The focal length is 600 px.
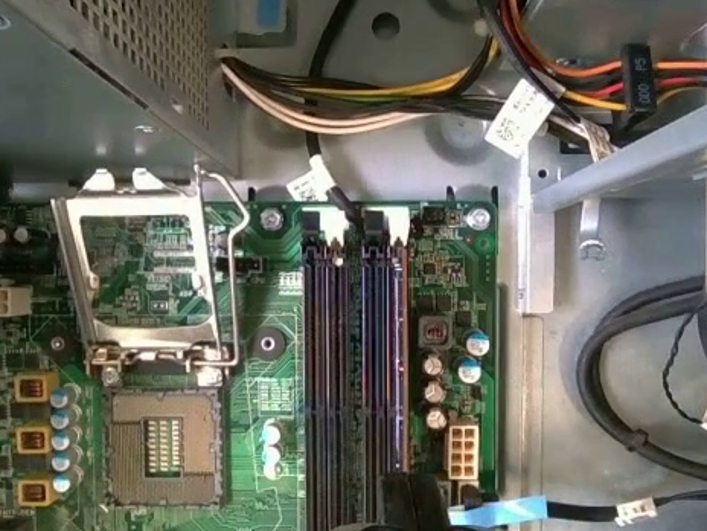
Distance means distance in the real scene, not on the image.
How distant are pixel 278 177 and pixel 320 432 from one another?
93 mm

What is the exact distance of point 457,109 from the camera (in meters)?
0.210

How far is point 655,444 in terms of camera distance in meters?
0.223

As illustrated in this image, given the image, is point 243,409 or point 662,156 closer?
point 662,156

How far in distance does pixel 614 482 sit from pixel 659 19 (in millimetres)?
162

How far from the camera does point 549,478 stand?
22.4 cm

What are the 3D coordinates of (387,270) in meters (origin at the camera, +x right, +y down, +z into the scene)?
(0.012, 0.002, 0.205)

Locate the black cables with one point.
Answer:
[666, 376]

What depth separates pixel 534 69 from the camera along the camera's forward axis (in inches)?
7.05

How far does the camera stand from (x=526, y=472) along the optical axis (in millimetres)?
223

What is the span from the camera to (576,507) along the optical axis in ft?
0.679

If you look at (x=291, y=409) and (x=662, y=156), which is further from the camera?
(x=291, y=409)

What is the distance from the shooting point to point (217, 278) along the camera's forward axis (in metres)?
0.211

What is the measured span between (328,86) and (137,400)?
12.8 cm

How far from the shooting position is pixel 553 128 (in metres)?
0.205

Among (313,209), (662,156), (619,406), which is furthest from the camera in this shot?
(619,406)

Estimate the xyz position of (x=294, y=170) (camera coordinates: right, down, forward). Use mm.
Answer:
(-21, -34, 223)

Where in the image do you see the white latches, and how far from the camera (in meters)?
[322, 218], 0.196 meters

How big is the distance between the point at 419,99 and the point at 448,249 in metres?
0.053
